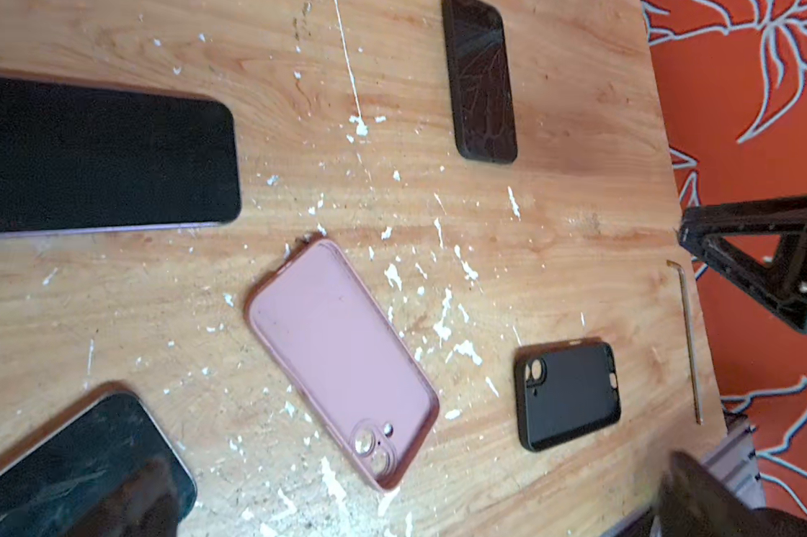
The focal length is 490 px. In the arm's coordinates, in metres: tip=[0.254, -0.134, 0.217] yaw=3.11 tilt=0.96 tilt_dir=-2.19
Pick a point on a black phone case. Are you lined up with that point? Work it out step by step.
Black phone case: pixel (567, 405)
Going straight down, the gripper lands at: (154, 405)
Error right in the picture ≈ 0.351 m
Error up in the picture ≈ -0.019 m
Picture right, in the arm's axes = (cos(yaw), sin(yaw)) = (cos(3.11), sin(3.11)) = (-1.000, 0.032)
Picture up, in the arm's axes = (-sin(yaw), cos(yaw)) = (-0.032, -1.000)
Move = error right × picture right + error up × picture up = 0.351 × (-1.000, 0.032) + (-0.019) × (-0.032, -1.000) = (-0.350, 0.030) m
New position = tip + move = (0.254, -0.134) + (-0.350, 0.030) = (-0.096, -0.104) m
Distance to move = √((-0.350)² + 0.030²) = 0.351 m
Lined up (within 0.02 m)? 0.351 ≥ 0.02, so no
